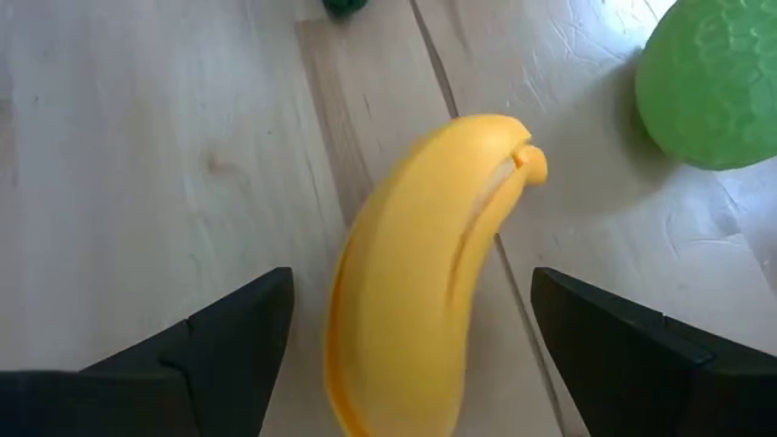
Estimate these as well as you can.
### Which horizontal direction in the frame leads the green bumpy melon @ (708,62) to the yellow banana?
Left.

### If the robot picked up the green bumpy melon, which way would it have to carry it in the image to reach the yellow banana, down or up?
Down.

